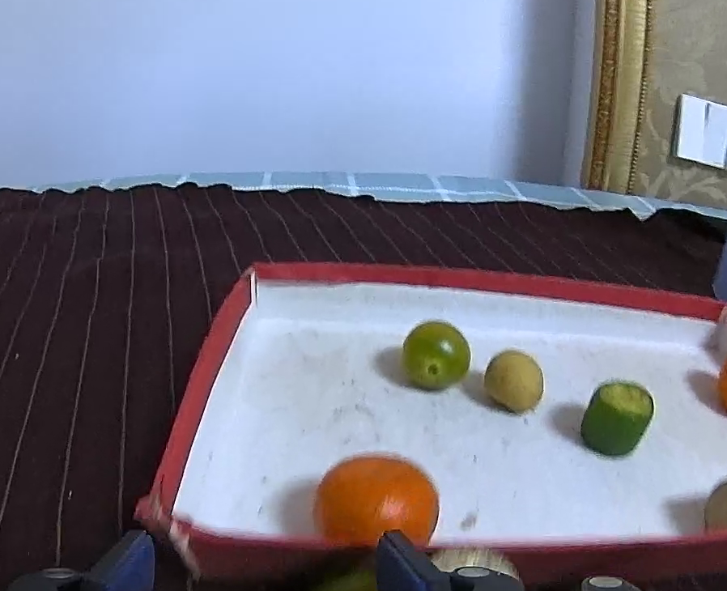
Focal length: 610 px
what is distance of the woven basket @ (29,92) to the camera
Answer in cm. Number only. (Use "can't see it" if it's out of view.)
can't see it
Where in the image can you see a tan round fruit? (Use "can't see it" if it's out of view.)
(513,380)
Along the viewing direction, how far away is the green round fruit? Answer in cm. Number only. (Use "can't see it" if it's out of view.)
28.4
